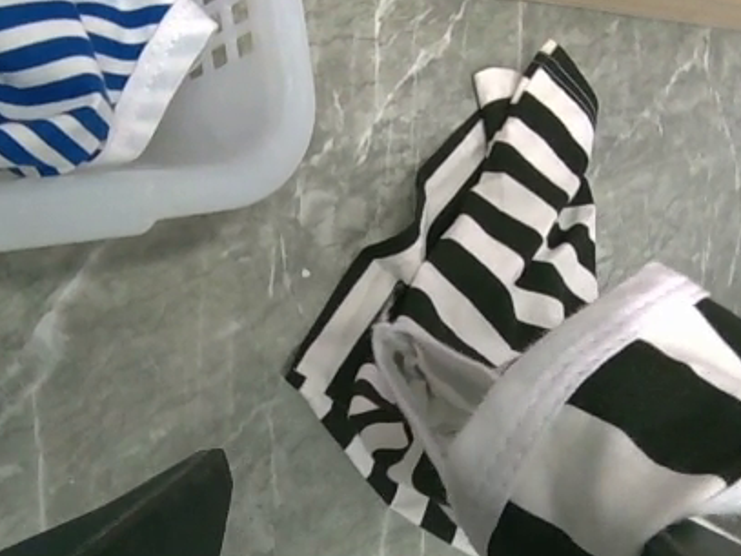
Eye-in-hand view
Does the direction the gripper faces take it within 30 millimetres of the basket at pixel x=233, y=133?
Answer: no
How far forward until the jaws are level with the basket at pixel x=233, y=133? Reply in plain English.
Answer: Still 132 millimetres.
Compute the distance along the gripper's forward axis from the finger tips to the striped cloth at pixel x=39, y=59. Reply in plain English.
Answer: About 97 millimetres, forward only.
In which lateral direction, left or right, does the striped cloth at pixel x=39, y=59 sit relative to the gripper? Reply in plain English.
Answer: Left, judging by the image.
